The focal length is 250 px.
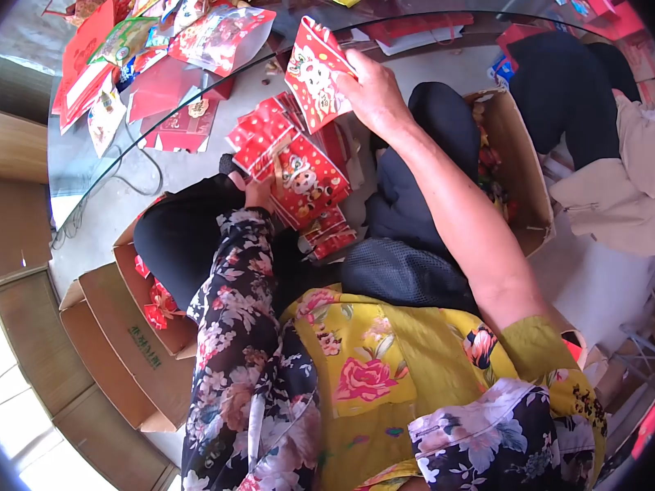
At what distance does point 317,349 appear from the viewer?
264 millimetres

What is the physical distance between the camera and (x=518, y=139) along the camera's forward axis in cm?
46.9

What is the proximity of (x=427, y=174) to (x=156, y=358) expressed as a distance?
0.838 meters

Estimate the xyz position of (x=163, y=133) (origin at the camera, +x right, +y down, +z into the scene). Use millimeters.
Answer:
(-635, -427, 753)

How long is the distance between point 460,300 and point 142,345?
81.3cm

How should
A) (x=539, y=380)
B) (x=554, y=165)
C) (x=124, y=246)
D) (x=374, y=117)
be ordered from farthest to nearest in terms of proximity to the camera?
1. (x=554, y=165)
2. (x=124, y=246)
3. (x=374, y=117)
4. (x=539, y=380)

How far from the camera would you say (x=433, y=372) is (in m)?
0.202

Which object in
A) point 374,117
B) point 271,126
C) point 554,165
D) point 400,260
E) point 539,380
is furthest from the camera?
point 554,165

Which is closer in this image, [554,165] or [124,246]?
[124,246]

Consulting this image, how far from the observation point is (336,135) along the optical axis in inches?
23.16

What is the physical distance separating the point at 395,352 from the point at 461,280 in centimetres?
13.4

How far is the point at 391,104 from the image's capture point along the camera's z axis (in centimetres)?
22.7

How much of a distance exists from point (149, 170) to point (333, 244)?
78.1 cm

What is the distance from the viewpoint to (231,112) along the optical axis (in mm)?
732

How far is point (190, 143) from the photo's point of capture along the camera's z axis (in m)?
0.760

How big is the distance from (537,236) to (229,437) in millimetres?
866

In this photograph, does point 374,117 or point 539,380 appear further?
point 374,117

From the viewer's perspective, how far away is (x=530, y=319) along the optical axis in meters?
0.190

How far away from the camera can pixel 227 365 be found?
221mm

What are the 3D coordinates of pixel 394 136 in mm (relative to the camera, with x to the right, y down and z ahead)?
(71, -114, 242)

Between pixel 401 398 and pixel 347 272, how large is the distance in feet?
0.720

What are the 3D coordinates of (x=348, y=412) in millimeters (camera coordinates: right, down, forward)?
(19, 147, 186)

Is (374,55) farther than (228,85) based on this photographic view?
No
